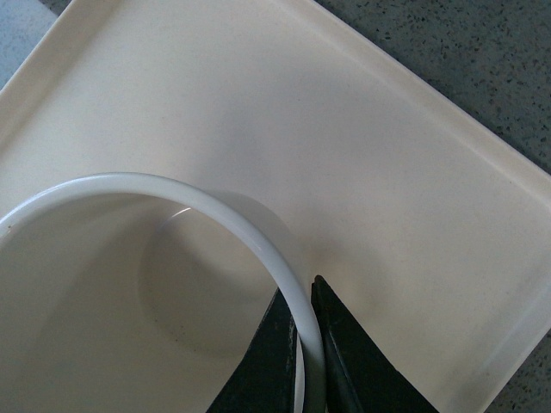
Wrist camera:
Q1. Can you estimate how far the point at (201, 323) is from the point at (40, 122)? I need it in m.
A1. 0.138 m.

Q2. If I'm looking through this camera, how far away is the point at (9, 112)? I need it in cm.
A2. 18.0 cm.

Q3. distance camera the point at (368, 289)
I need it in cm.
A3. 17.5 cm.

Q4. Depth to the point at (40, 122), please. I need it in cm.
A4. 18.3 cm.

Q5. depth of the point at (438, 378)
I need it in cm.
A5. 17.2 cm.

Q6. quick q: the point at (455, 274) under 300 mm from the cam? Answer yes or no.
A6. Yes.

